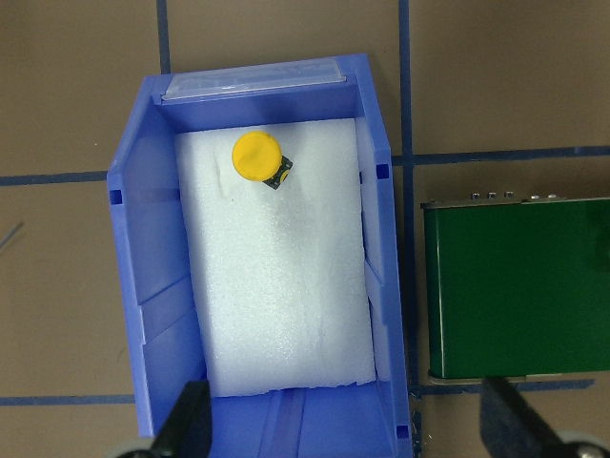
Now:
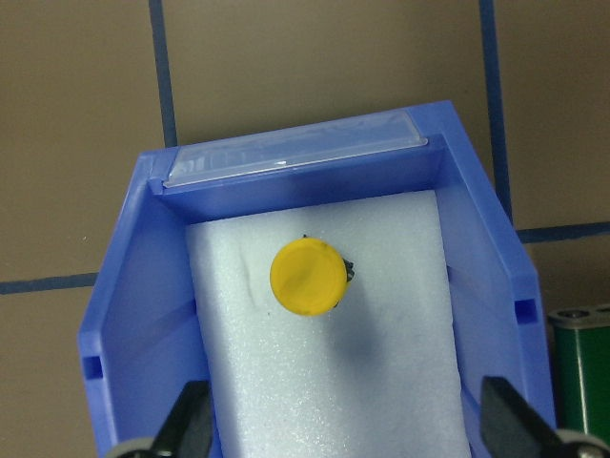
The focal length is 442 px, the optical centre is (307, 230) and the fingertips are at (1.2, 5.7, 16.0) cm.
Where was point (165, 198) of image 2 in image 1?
[162, 108]
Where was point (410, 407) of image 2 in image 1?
[329, 270]
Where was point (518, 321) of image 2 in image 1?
[377, 177]
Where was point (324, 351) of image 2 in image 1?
[270, 228]
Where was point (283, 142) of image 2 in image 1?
[247, 74]
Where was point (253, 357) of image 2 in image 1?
[219, 231]
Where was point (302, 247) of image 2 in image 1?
[254, 136]
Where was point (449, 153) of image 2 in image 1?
[357, 86]
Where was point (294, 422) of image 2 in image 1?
[246, 278]
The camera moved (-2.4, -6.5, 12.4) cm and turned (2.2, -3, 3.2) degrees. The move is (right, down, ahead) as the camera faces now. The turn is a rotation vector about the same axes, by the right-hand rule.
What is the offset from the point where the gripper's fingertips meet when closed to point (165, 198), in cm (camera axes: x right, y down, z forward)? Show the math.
Same point in image 1: (162, 108)
Lens distortion: small
Corrected for the turn = (162, 108) rotated by (-2.2, 3, -3.2) degrees = (183, 135)
Parallax in y = 135 - 198 = -63 px
Pixels from centre = 135 - 230 = -95 px
Depth = (focal length * move down - pixels from centre * move ahead) / parallax = (442 * (-6.5) - (-95) * 12.4) / (-63) = (-2873 - (-1178)) / (-63) = -1695 / (-63) = 26.9 cm
Right of the camera = (x - centre x) * depth / focal length = (165 - 307) * 26.9 / 442 = -8.6 cm
Down from the camera = (y - centre y) * depth / focal length = (198 - 230) * 26.9 / 442 = -1.9 cm
From the fingertips = (right, down, depth) - fingertips = (-8.6, -1.9, 26.9) - (1.2, 5.7, 16.0) = (-9.8, -7.6, 10.9) cm
If I closed now, would that point be between the fingertips? no
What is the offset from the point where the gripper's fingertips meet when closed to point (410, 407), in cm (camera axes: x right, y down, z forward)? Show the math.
Same point in image 1: (329, 270)
Lens distortion: small
Corrected for the turn = (329, 270) rotated by (-2.2, 3, -3.2) degrees = (355, 285)
Parallax in y = 285 - 407 = -122 px
Pixels from centre = 285 - 230 = 55 px
Depth = (focal length * move down - pixels from centre * move ahead) / parallax = (442 * (-6.5) - 55 * 12.4) / (-122) = (-2873 - 682) / (-122) = -3555 / (-122) = 29.1 cm
Right of the camera = (x - centre x) * depth / focal length = (410 - 307) * 29.1 / 442 = 6.8 cm
Down from the camera = (y - centre y) * depth / focal length = (407 - 230) * 29.1 / 442 = 11.7 cm
From the fingertips = (right, down, depth) - fingertips = (6.8, 11.7, 29.1) - (1.2, 5.7, 16.0) = (5.6, 6.0, 13.1) cm
If I closed now, would that point be between the fingertips? no
